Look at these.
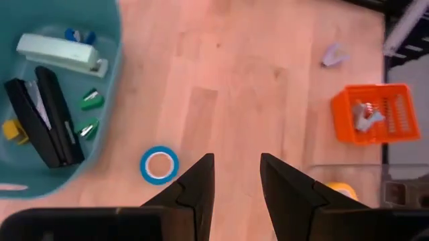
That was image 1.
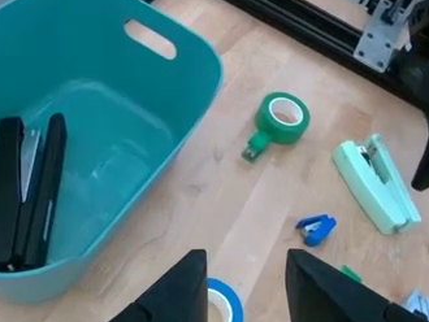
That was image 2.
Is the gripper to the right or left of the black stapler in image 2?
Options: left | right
right
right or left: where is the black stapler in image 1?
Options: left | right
left
